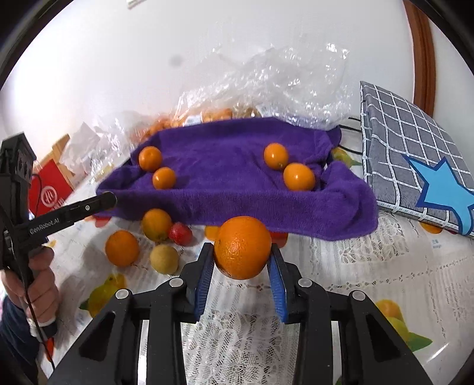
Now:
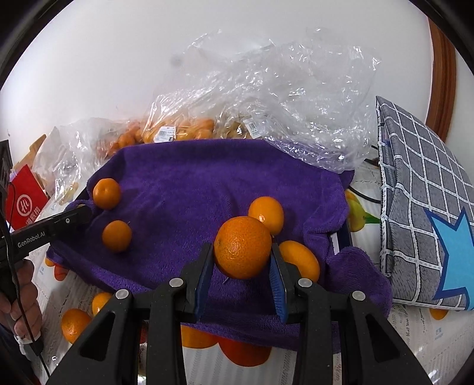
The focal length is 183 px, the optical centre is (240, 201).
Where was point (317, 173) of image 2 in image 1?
[311, 134]
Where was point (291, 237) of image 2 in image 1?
hidden
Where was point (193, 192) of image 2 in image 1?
[221, 153]
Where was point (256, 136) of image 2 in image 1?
[266, 116]
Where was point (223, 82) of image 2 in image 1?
[237, 80]
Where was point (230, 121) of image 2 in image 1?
[245, 107]
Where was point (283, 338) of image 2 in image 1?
[293, 209]
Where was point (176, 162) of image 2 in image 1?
[205, 137]
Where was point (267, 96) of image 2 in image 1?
[272, 87]
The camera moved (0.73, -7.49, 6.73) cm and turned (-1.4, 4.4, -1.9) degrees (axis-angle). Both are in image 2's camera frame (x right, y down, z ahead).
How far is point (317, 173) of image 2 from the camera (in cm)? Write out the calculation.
Match in image 1: (311, 134)
Lens distortion: too large to triangulate
Estimated depth: about 18.6 cm
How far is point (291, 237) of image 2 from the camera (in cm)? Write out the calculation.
Match in image 1: hidden, so can't triangulate
Estimated depth: about 15.6 cm
